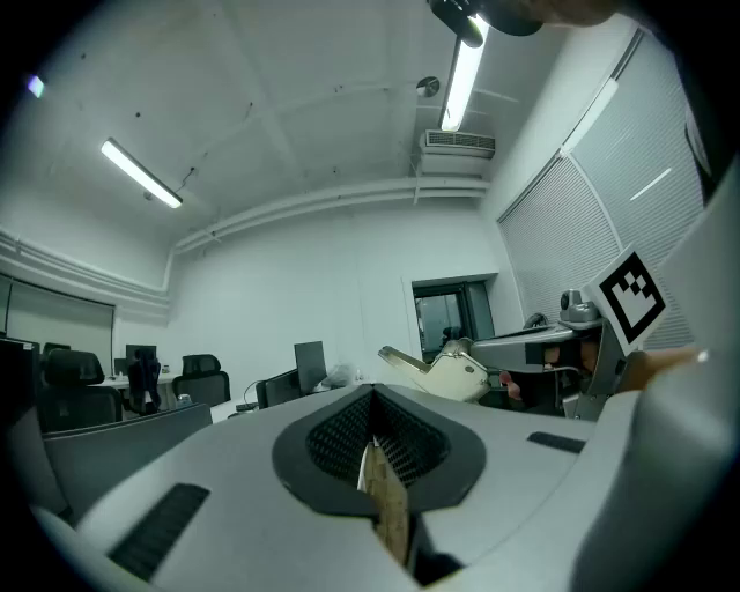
Query: Tell me if the surface at column 451, row 333 is beyond 3.4 m from the camera.
(A) Yes (B) No
Result: (B) No
Query: What distance is the surface at column 374, row 249 from the camera at?
(A) 1.11 m (B) 2.12 m (C) 7.63 m (D) 4.02 m
Result: (B) 2.12 m
Query: How far away does the surface at column 212, row 246 sit from the point where this was shot?
(A) 1.62 m (B) 1.10 m (C) 2.38 m
Result: (C) 2.38 m
Query: dist the surface at column 212, row 246 to the surface at column 294, row 214?
(A) 15.55 m (B) 1.82 m (C) 7.61 m (D) 3.72 m
Result: (B) 1.82 m
Query: What is the distance between the camera and the surface at column 361, row 175?
(A) 2.24 m (B) 3.47 m
Result: (A) 2.24 m
Query: What's the distance from my viewpoint to the surface at column 399, row 162?
(A) 1.34 m (B) 0.54 m (C) 0.85 m (D) 2.10 m
Result: (D) 2.10 m
